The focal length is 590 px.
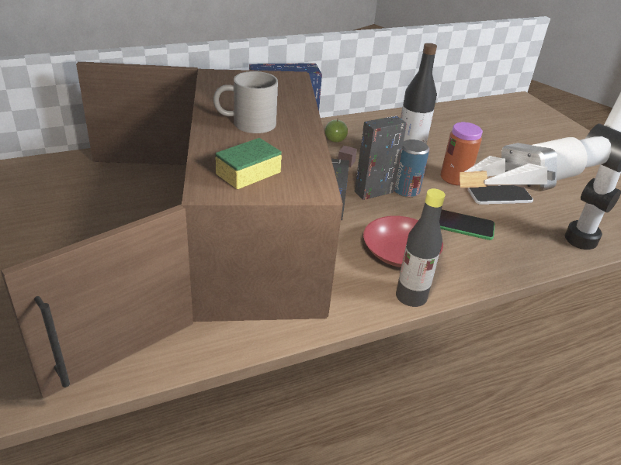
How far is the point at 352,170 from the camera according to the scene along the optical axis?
1.468m

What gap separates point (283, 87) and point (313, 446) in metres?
1.109

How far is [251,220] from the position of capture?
0.905m

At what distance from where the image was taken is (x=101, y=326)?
87.8cm

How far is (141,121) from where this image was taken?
1.353 meters

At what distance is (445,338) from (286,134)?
137.5 centimetres

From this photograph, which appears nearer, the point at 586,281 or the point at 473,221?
the point at 473,221

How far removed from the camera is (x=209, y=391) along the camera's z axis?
1.933 meters

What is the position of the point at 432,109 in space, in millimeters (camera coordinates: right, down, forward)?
(294, -296, 1424)

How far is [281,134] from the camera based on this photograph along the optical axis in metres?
1.076

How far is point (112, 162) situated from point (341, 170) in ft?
1.813

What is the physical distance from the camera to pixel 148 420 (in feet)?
6.006

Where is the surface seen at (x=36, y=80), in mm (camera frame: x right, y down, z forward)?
(-613, -339, 1322)

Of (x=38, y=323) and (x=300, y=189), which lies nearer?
(x=38, y=323)

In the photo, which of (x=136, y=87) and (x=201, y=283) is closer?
(x=201, y=283)

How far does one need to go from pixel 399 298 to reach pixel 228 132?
43.9cm

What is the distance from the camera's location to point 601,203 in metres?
1.203
